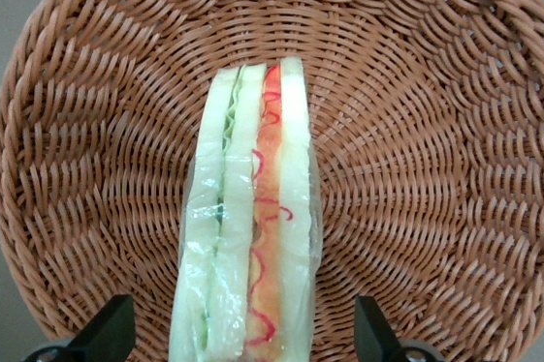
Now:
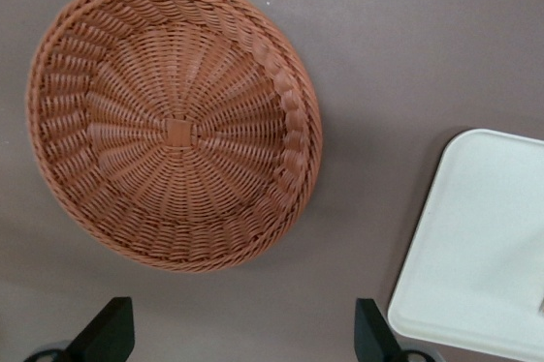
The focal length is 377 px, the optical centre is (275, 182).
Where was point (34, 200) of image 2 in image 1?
out of view
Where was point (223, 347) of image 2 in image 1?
out of view
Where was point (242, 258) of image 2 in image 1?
out of view
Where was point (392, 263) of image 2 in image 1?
out of view
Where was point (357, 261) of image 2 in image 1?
out of view
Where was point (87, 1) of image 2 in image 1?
out of view
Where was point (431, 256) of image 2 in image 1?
out of view
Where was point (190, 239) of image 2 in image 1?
out of view
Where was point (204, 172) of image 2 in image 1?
hidden
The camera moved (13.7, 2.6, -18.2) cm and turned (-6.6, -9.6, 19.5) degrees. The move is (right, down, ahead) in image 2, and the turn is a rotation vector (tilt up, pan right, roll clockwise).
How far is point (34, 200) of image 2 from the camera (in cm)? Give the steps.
In image 1: out of view, so can't triangulate
Depth ≈ 46.5 cm
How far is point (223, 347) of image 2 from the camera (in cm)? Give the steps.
In image 1: out of view, so can't triangulate
Depth ≈ 51.4 cm
